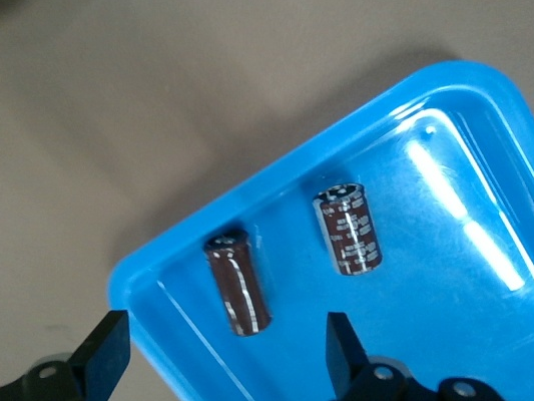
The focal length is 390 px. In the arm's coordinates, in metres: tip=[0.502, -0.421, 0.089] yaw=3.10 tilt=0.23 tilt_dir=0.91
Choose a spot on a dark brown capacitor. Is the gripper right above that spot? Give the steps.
Dark brown capacitor: at (226, 252)
Spot straight below the gripper: (250, 261)
Error right in the picture ≈ -0.013 m
Error up in the picture ≈ 0.007 m
Picture right, in the arm's axes = (cos(yaw), sin(yaw)) = (cos(3.10), sin(3.10)) = (-0.999, 0.042)
Picture up, in the arm's axes = (-sin(yaw), cos(yaw)) = (-0.042, -0.999)
Move = error right × picture right + error up × picture up = -0.013 × (-0.999, 0.042) + 0.007 × (-0.042, -0.999) = (0.013, -0.008) m
New position = tip + move = (0.502, -0.421) + (0.013, -0.008) = (0.515, -0.429) m
Length of the move = √(0.013² + (-0.008)²) = 0.015 m
Lined up (within 0.02 m)? 0.015 < 0.02, so yes
